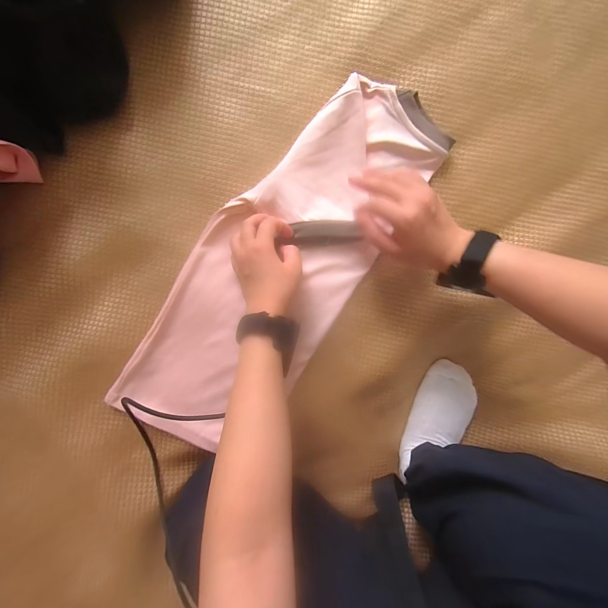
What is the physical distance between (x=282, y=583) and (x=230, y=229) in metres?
0.34

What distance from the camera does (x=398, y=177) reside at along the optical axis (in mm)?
317

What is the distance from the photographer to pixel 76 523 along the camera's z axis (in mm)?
408

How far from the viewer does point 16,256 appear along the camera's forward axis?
37.6cm

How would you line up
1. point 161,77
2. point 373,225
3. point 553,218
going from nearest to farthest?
1. point 373,225
2. point 161,77
3. point 553,218

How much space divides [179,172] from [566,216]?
50.8cm

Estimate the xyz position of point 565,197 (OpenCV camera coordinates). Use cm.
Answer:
(34.7, -14.1, 40.6)

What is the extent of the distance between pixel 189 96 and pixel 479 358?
1.704ft

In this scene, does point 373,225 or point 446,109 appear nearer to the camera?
point 373,225

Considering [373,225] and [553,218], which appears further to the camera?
[553,218]

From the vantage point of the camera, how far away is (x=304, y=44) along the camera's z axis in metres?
0.37

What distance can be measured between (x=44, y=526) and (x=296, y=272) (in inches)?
19.36

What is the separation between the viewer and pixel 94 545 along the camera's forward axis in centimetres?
40.9

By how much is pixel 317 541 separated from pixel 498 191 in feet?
1.72

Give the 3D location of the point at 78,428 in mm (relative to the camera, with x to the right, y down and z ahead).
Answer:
(-292, 161, 396)

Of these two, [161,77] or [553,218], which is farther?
[553,218]

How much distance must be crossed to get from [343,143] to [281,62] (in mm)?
123

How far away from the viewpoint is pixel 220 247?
1.255 ft

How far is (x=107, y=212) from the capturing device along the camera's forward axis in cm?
37.4

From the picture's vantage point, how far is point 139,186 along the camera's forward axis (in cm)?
37.4

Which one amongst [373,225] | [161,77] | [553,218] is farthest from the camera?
[553,218]

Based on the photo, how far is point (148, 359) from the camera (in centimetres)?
39.3

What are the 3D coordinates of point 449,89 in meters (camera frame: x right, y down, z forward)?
(0.186, -0.274, 0.391)
